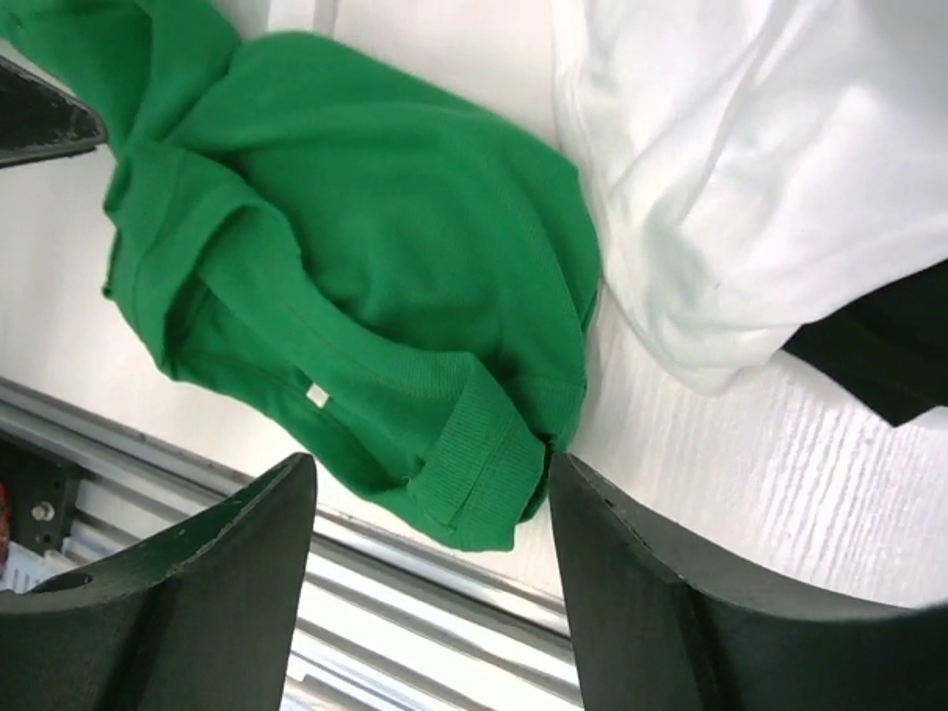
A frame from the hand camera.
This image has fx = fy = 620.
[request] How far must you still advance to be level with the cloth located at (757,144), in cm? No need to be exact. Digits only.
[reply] 12
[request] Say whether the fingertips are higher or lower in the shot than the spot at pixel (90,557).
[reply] higher
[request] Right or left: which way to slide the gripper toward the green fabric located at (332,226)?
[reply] left
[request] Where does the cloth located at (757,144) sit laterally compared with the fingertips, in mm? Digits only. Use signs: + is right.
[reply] 114
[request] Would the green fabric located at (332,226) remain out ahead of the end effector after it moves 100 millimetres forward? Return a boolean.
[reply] true
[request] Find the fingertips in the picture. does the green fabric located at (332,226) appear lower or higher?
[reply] higher
